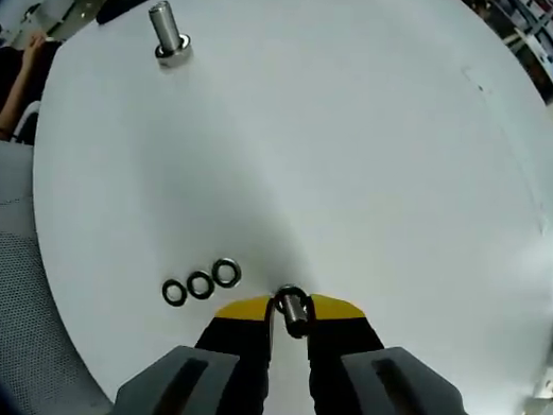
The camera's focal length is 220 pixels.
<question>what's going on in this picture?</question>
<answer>a gripper with yellow-tipped fingers holds a small metal part over a white table, with some metal rings and a bolt-like piece lying on it.</answer>
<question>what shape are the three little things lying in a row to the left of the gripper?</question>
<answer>they're round rings with a hole in the middle.</answer>
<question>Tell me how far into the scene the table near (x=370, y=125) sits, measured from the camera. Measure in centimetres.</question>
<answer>about 16.2 cm</answer>
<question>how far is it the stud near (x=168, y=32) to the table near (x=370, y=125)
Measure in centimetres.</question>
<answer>about 19.2 cm</answer>
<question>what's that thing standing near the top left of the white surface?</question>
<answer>it's a metal bolt-like piece with a wider ring or head at one end.</answer>
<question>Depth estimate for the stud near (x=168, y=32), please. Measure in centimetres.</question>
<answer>about 13.2 cm</answer>
